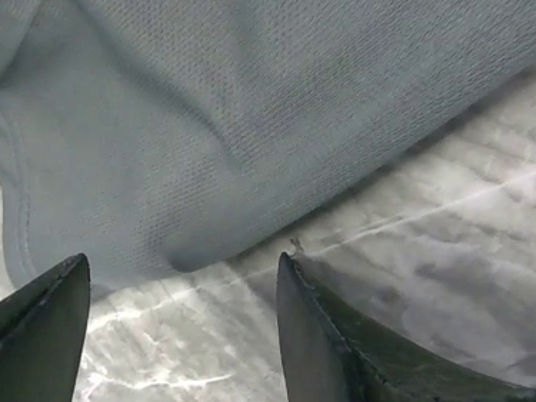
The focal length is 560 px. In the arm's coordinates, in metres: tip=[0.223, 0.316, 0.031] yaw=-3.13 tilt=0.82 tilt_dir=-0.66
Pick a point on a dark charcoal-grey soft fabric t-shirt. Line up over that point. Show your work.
Dark charcoal-grey soft fabric t-shirt: pixel (176, 50)
Where the gripper would land: (217, 250)
Gap right in the image ≈ -0.016 m
Gap up in the image ≈ 0.053 m
Image right, in the arm's axes = (cos(yaw), sin(yaw)) = (cos(-3.13), sin(-3.13)) = (-1.000, -0.012)
Image up, in the arm's axes = (-sin(yaw), cos(yaw)) = (0.012, -1.000)
Move = gap right × image right + gap up × image up = -0.016 × (-1.000, -0.012) + 0.053 × (0.012, -1.000) = (0.017, -0.053) m
Target = tip + move = (0.223, 0.316) + (0.017, -0.053) = (0.240, 0.263) m
Length of the move = √(0.017² + (-0.053)²) = 0.056 m
Lined up before moving (within 0.02 m)? 0.056 ≥ 0.02, so no
